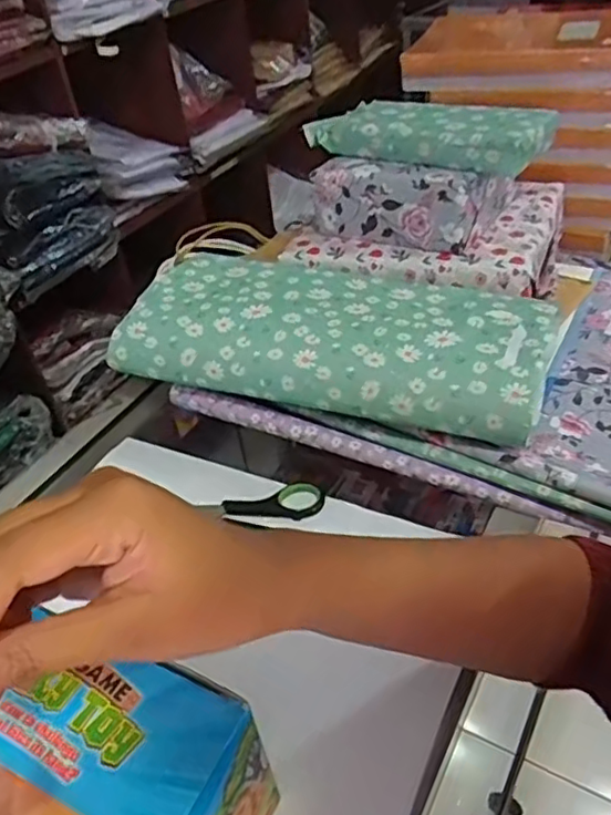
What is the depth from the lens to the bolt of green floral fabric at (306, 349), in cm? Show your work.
Edges: (132, 305), (545, 379)
Physical size across the line of sight ≈ 32.9 cm
Size in pixels = √((545 - 132)² + (379 - 305)²) = 420 px
Focal length ≈ 680 px
Distance = focal length · physical size / size in pixels = 680 · 32.9 / 420 = 53.3 cm
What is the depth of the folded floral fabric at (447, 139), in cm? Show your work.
Edges: (302, 130), (552, 144)
Physical size across the line of sight ≈ 21.4 cm
Size in pixels = √((552 - 302)² + (144 - 130)²) = 250 px
Distance = focal length · physical size / size in pixels = 680 · 21.4 / 250 = 58.2 cm
